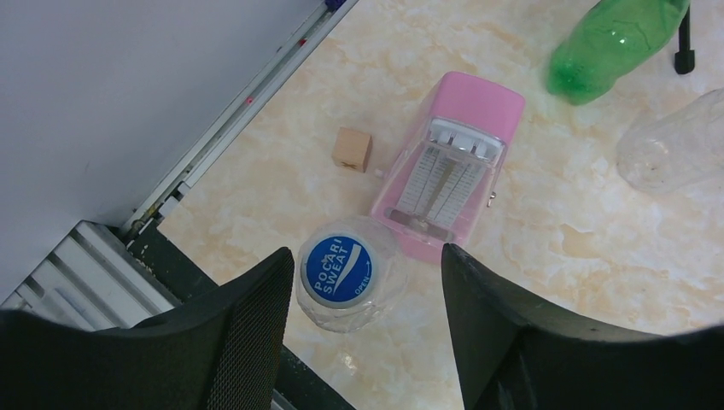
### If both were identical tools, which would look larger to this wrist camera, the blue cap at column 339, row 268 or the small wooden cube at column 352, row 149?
the blue cap

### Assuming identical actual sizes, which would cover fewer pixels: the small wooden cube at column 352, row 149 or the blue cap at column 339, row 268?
the small wooden cube

